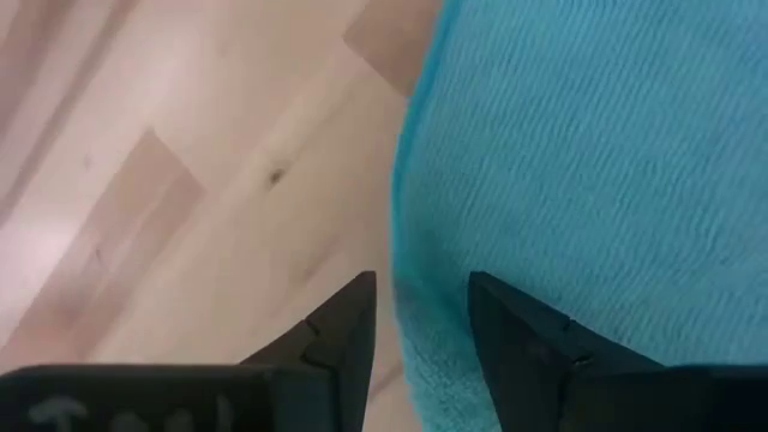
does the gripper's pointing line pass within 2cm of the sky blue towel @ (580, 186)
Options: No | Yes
No
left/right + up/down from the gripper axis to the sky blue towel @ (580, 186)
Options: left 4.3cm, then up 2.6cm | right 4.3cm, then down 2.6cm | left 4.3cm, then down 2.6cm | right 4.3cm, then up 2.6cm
right 4.3cm, then up 2.6cm
